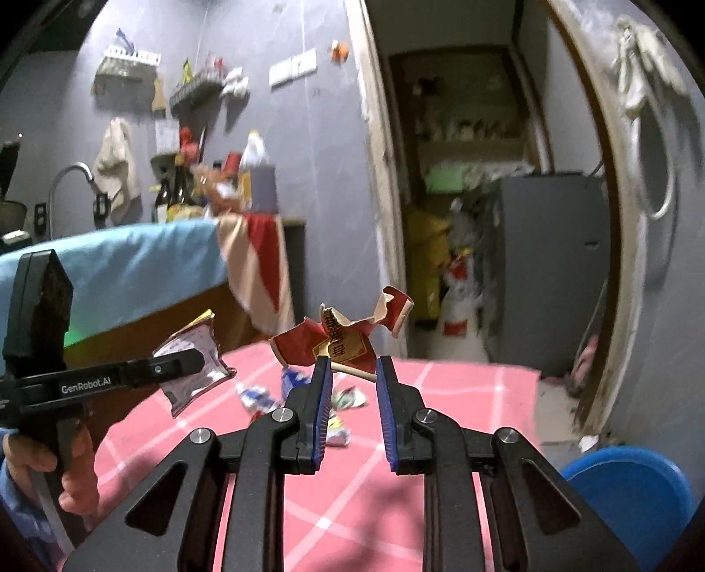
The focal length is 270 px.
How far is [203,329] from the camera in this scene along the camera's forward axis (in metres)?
0.181

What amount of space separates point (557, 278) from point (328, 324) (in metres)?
1.035

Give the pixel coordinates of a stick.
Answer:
(354,372)

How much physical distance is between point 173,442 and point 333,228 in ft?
2.041

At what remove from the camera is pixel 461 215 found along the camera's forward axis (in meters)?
1.466

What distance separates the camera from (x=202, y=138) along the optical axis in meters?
0.812

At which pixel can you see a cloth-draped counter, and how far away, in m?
(131, 267), 0.295 m

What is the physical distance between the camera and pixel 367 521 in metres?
0.146

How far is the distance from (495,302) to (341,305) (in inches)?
28.96

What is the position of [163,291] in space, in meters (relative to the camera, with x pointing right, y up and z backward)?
(-0.292, 0.003, -0.353)

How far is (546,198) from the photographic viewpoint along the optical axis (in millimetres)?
756

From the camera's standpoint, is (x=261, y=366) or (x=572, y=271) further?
(x=572, y=271)

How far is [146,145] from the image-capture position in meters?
0.663

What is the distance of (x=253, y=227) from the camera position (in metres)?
0.541

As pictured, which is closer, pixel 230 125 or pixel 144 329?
pixel 144 329

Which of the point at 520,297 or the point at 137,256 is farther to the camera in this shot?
the point at 520,297

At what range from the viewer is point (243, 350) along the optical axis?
17.18 inches

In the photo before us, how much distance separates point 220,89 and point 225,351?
0.944 meters

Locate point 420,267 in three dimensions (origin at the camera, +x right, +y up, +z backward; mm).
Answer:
(419, 155, -1575)

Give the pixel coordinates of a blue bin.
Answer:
(634, 489)
